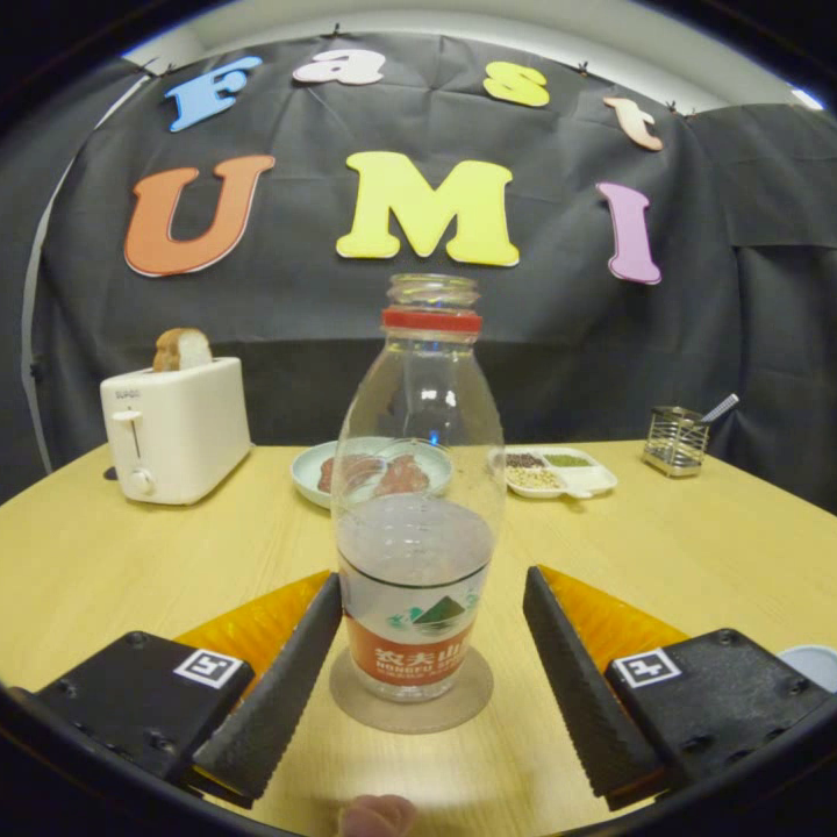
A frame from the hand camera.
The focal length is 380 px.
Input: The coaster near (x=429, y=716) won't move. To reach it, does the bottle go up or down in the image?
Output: Down
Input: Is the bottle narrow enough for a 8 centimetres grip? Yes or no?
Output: Yes
